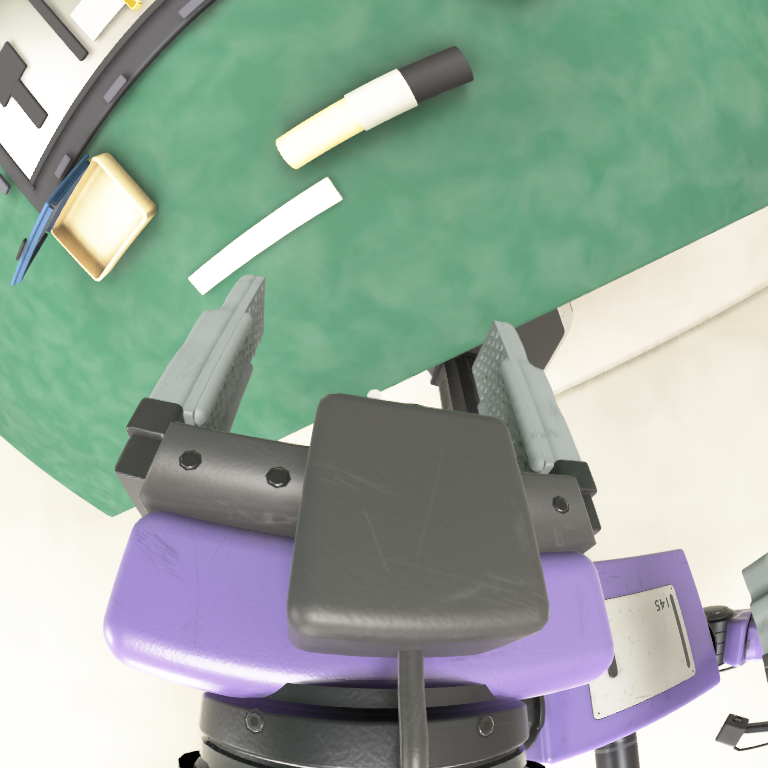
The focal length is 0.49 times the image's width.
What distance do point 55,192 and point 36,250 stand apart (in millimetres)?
97

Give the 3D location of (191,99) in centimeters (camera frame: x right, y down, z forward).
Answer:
(-14.6, -21.6, 20.3)

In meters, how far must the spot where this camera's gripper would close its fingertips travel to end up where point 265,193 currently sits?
0.19

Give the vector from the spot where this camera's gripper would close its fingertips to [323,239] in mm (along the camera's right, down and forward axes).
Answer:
(-47, -94, 136)

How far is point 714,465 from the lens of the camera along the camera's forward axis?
0.87 metres

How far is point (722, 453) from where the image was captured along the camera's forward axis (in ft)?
2.86

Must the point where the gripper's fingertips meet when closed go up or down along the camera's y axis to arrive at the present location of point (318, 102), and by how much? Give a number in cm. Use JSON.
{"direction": "up", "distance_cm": 17.8}

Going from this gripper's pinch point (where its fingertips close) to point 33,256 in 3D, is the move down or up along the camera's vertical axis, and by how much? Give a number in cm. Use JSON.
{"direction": "up", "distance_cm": 8.6}

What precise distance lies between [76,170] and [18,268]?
8.8cm

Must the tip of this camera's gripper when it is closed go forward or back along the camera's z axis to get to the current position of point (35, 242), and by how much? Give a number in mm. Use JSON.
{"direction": "forward", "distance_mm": 22}

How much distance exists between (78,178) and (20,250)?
0.271 feet

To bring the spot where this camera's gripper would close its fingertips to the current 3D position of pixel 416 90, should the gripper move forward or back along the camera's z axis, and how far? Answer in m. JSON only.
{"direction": "forward", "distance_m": 0.035}

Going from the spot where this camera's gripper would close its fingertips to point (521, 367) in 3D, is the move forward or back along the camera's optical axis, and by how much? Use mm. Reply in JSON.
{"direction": "back", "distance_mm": 26}

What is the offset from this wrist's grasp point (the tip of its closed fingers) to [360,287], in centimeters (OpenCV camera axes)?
(-1.7, -6.0, 16.7)

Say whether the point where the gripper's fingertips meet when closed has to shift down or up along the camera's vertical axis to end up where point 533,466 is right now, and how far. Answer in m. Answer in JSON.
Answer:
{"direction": "down", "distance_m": 0.049}

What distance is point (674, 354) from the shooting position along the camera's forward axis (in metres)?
1.20

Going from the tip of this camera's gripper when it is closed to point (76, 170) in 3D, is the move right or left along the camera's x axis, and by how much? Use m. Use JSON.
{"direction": "left", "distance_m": 0.229}

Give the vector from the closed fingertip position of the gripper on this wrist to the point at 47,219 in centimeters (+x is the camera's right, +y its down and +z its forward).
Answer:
(-23.0, -8.9, 1.3)

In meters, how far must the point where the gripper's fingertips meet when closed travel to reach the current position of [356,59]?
0.21

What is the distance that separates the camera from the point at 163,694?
44.29 inches
